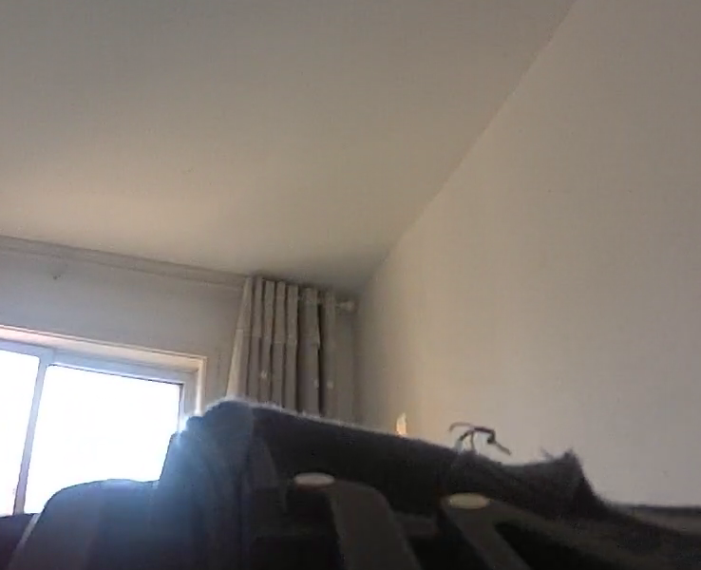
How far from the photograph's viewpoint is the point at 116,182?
2.503m

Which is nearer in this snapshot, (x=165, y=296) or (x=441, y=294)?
(x=441, y=294)

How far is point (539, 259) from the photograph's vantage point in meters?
2.015

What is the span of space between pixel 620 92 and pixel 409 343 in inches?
50.38

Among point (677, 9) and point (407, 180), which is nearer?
point (677, 9)

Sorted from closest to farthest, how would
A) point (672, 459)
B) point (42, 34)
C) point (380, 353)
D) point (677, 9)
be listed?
point (672, 459) < point (677, 9) < point (42, 34) < point (380, 353)

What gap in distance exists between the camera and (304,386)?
2920 millimetres

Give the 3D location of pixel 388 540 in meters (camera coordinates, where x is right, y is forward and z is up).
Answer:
(0.006, 0.088, -0.033)

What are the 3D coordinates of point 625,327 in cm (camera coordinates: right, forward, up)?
(67.0, 163.0, -10.0)

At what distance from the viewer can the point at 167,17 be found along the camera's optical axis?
6.320 ft

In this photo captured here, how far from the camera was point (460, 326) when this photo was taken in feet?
7.751

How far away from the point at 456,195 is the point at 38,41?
1523 millimetres

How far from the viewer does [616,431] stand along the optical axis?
1.574 metres

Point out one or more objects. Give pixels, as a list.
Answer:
- bright window [31,419]

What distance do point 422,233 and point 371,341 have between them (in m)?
0.538

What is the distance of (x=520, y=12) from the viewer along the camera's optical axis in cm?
202.5

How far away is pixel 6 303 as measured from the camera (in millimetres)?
2663

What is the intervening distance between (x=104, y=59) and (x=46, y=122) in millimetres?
359
